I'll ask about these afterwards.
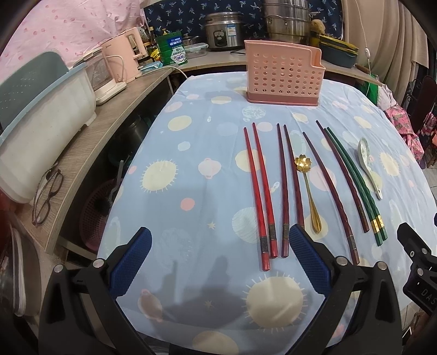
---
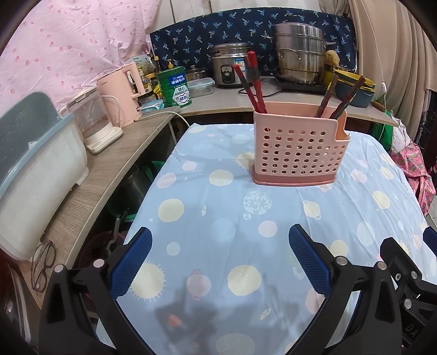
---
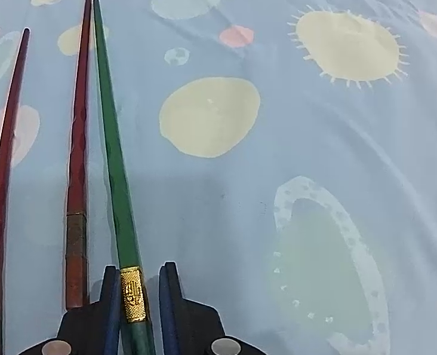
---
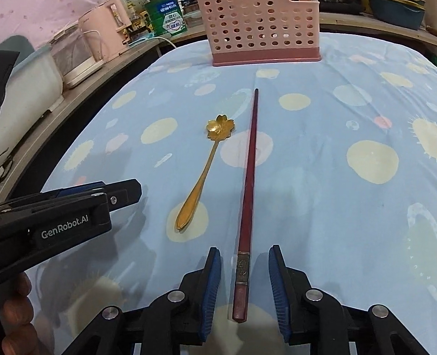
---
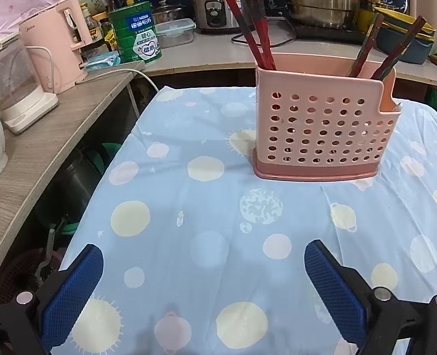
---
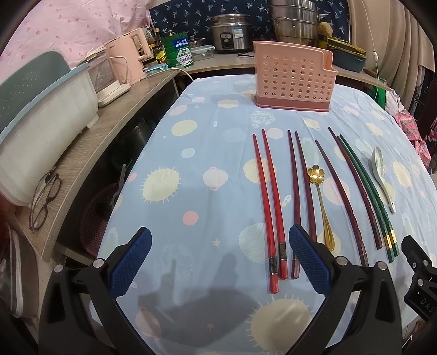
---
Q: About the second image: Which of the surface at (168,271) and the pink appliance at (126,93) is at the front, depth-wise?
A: the surface at (168,271)
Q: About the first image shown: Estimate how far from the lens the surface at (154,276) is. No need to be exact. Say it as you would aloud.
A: sixteen centimetres
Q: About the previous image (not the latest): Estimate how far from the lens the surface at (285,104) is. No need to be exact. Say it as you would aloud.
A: twenty-four centimetres
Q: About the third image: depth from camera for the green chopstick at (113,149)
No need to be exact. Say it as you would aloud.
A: sixteen centimetres
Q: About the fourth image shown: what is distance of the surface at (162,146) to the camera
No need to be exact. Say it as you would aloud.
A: twenty-three centimetres
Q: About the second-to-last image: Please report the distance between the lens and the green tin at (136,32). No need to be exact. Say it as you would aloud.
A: fifty-eight centimetres
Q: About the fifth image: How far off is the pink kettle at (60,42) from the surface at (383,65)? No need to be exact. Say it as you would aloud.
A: sixty-eight centimetres
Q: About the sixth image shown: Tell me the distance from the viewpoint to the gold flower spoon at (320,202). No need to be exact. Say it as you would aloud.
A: nineteen centimetres
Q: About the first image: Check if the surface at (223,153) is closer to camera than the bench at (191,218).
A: no
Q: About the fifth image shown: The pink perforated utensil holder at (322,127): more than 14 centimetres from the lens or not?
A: yes
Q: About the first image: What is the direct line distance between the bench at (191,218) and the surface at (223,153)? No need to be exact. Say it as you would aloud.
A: twelve centimetres
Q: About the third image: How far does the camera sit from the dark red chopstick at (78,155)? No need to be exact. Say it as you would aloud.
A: fifteen centimetres
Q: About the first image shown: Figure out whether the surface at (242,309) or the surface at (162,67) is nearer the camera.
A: the surface at (242,309)
